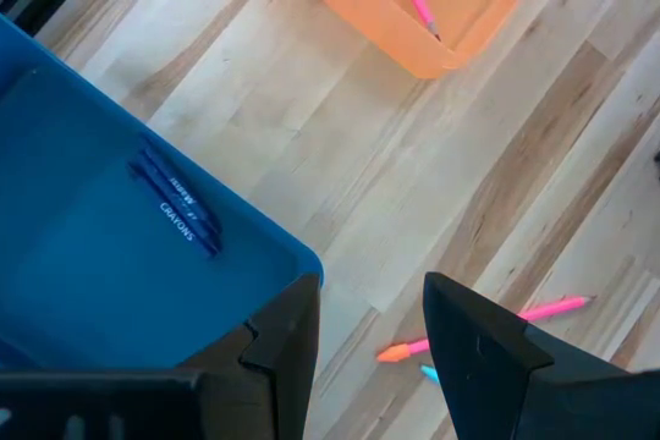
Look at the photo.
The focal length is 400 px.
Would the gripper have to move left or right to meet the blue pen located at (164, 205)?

Left.

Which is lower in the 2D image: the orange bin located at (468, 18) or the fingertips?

In the 2D image, the fingertips appear lower than the orange bin located at (468, 18).

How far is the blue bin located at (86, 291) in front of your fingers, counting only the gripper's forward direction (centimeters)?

Approx. 14.5 cm.

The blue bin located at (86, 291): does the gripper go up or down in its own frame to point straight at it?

For pointing at the blue bin located at (86, 291), the required vertical shift in the end effector's frame is down.

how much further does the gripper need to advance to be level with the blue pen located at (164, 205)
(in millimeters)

Estimated 170 mm.

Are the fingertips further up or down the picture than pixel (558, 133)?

In the picture, the fingertips appear further down.

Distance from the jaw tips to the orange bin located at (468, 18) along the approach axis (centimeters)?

Roughly 25.5 cm ahead of the tips.

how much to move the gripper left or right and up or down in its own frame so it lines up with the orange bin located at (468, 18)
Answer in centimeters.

To center the orange bin located at (468, 18) on the tool axis, the gripper moves 9.0 cm right and 10.2 cm up.

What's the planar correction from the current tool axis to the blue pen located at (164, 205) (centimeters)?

To center the blue pen located at (164, 205) on the tool axis, the gripper moves 13.7 cm left and 2.8 cm down.

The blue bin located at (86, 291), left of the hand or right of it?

Left, judging by the image.

